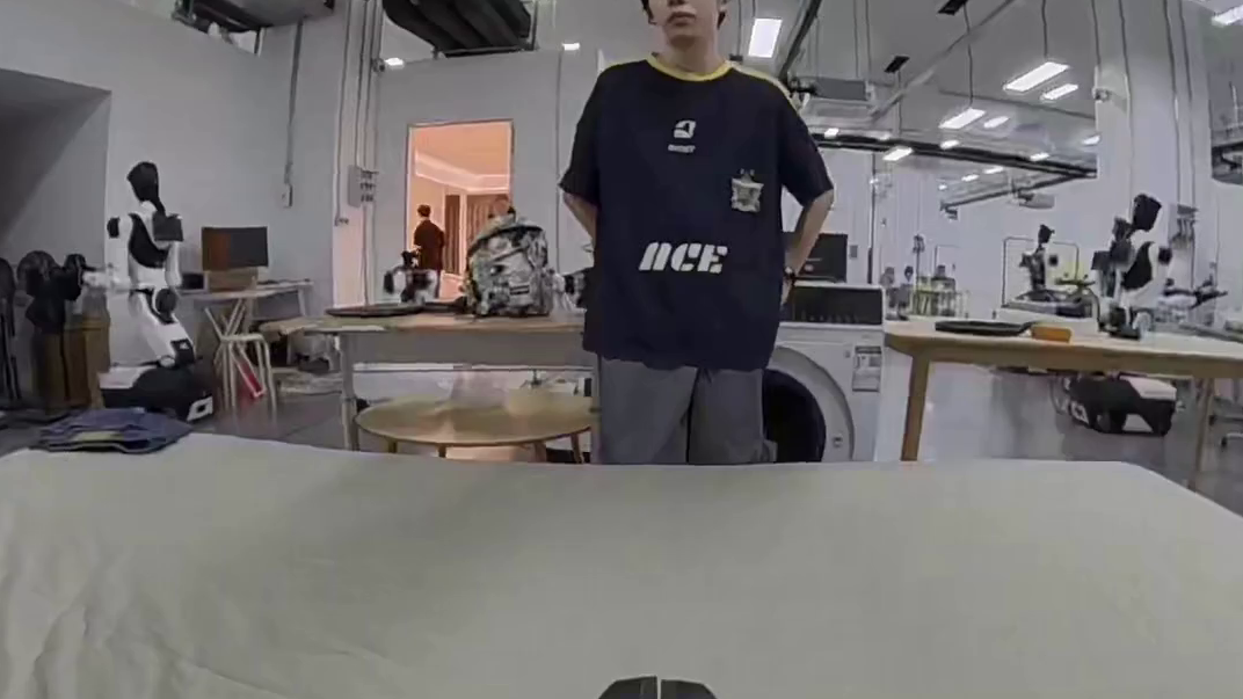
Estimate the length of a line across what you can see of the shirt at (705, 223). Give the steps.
Actual size ≈ 48.5 cm
Opposite edges: (562, 179), (784, 247)
Apparent size = √((784 - 562)² + (247 - 179)²) = 232 px
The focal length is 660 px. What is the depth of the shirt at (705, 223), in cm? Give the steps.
Distance = focal length · actual size / apparent size = 660 · 48.5 / 232 = 138.0 cm
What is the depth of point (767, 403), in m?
1.518
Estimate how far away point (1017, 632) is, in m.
0.503
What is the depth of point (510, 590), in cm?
59.0
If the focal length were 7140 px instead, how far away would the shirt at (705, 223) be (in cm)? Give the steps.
Distance = focal length · actual size / apparent size = 7140 · 48.5 / 232 = 1492.6 cm
